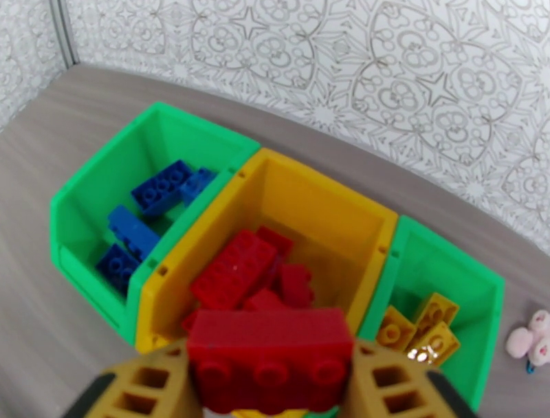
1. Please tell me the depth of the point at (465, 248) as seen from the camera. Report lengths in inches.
around 11.1 in
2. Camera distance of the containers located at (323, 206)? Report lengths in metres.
around 0.226 m
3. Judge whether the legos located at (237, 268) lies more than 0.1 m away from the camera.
yes
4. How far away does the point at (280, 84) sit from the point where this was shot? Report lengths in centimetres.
around 36.3 cm
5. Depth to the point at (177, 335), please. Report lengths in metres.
around 0.201 m
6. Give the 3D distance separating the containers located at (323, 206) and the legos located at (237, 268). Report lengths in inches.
around 3.3 in
